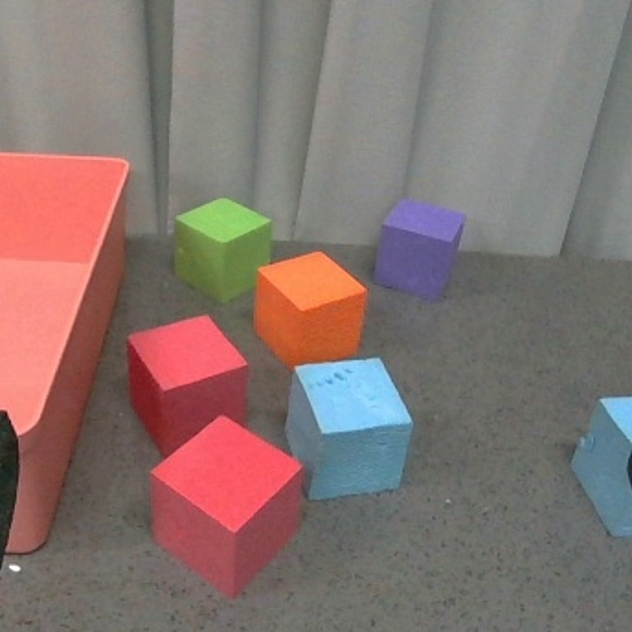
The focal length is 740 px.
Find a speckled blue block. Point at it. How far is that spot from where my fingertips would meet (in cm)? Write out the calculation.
Where the fingertips would meet: pixel (325, 439), depth ≈ 10.2 cm
Speckled blue block: pixel (348, 425), depth ≈ 42.6 cm
Ahead = object depth - fingertip depth = 42.6 - 10.2 = 32.4 cm
Right of the fingertips ≈ 4.6 cm
Down from the fingertips ≈ 5.0 cm
Total distance = √(ahead² + right² + down²) = √(32.4² + 4.6² + 5.0²) = 33.1 cm
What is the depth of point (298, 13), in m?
0.628
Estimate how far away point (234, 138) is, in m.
0.670
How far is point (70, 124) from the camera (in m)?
0.675
